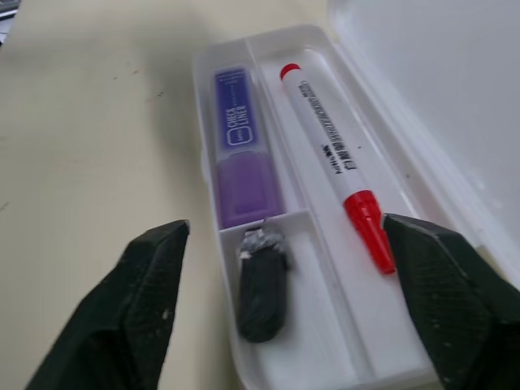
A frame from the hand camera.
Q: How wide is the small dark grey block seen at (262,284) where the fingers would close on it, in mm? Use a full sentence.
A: The estimated width of the small dark grey block seen at (262,284) is 17 mm.
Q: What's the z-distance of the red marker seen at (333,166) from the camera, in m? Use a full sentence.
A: Measured from the camera, the red marker seen at (333,166) is 0.151 m away.
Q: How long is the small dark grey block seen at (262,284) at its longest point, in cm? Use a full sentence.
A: The overall length of the small dark grey block seen at (262,284) works out to 4.2 cm.
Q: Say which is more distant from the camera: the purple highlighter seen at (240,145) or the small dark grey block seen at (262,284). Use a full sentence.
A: Measured from the camera, the farther of the purple highlighter seen at (240,145) and the small dark grey block seen at (262,284) is the purple highlighter.
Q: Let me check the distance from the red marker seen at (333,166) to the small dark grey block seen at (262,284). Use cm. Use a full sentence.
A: The estimated distance from the small dark grey block seen at (262,284) to the red marker seen at (333,166) is 6.8 cm.
